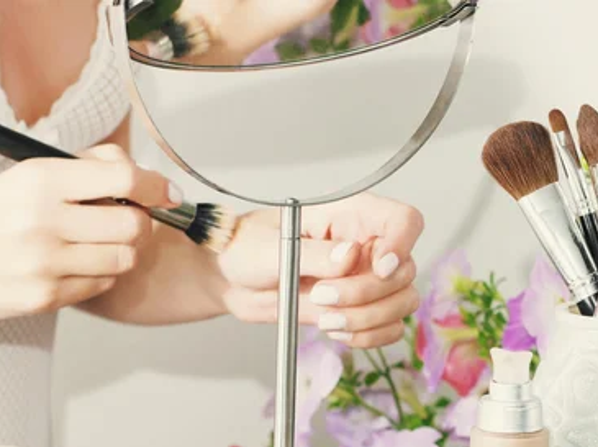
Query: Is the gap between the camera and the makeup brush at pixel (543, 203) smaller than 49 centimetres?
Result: no
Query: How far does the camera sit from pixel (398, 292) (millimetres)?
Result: 1076 millimetres
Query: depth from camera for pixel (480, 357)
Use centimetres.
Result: 116.9 centimetres
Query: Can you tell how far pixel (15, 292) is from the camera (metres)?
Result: 1.046 metres
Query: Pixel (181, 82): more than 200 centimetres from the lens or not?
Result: no
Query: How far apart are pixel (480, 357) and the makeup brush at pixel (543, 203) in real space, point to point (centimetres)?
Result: 25.4 centimetres
